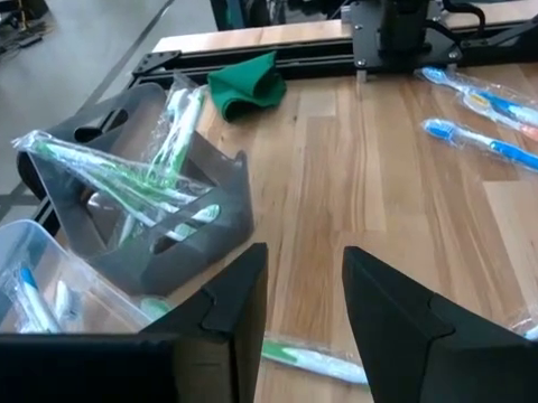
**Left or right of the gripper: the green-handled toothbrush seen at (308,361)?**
right

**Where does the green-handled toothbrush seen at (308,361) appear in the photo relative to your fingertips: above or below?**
below

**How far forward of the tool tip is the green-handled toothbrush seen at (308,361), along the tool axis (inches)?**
3.6

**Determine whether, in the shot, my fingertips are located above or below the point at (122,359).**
above

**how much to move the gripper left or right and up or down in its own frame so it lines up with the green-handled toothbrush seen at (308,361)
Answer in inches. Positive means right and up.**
(0.5, -4.8)

